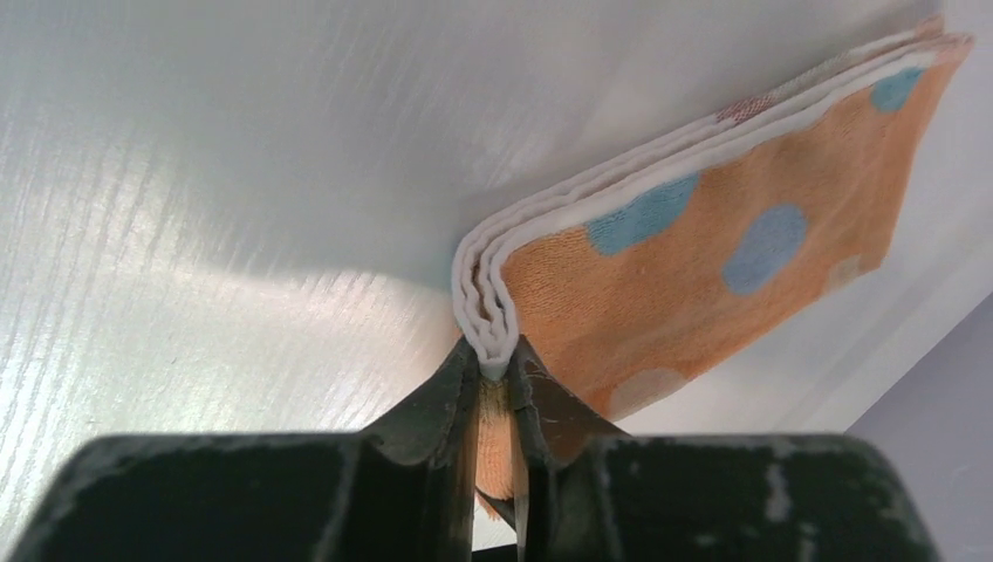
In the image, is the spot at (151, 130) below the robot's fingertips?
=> No.
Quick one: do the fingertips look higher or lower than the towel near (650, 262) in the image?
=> The fingertips are lower in the image.
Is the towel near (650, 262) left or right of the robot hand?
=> My answer: right.
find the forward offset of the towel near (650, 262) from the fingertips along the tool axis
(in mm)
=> 41 mm forward.
